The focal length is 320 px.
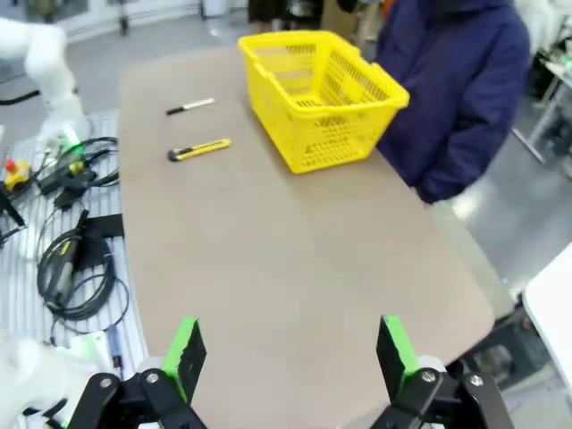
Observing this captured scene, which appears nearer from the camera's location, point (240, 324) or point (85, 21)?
point (240, 324)

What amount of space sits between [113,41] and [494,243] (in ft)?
14.252

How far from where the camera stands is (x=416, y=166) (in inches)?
31.26

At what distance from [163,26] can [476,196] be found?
12.774 feet

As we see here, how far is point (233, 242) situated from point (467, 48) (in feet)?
2.078

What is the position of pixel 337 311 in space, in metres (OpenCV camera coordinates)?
(0.084, 0.145, 0.511)

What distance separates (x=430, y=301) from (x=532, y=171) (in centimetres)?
273.0

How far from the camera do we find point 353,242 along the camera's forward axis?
0.593 m

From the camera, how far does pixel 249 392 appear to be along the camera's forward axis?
16.62 inches

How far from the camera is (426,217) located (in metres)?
0.645

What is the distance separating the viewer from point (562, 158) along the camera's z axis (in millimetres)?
2525

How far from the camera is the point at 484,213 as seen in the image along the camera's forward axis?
193.3 centimetres

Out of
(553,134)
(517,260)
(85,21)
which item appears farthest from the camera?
(85,21)

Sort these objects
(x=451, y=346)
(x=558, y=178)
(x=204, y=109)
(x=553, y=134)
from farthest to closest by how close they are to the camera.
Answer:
(x=553, y=134) → (x=558, y=178) → (x=204, y=109) → (x=451, y=346)

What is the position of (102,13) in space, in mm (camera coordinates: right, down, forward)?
(-2359, -2677, 3057)

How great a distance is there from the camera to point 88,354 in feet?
1.720

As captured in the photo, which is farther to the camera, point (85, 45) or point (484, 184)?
point (85, 45)

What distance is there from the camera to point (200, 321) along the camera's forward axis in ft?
1.574

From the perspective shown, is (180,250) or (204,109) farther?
(204,109)

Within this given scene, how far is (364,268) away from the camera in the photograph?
0.562 meters

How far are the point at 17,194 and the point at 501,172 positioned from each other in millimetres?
2997

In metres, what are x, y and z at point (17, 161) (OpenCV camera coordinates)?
(-0.938, -0.213, 0.838)

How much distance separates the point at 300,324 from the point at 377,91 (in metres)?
0.502
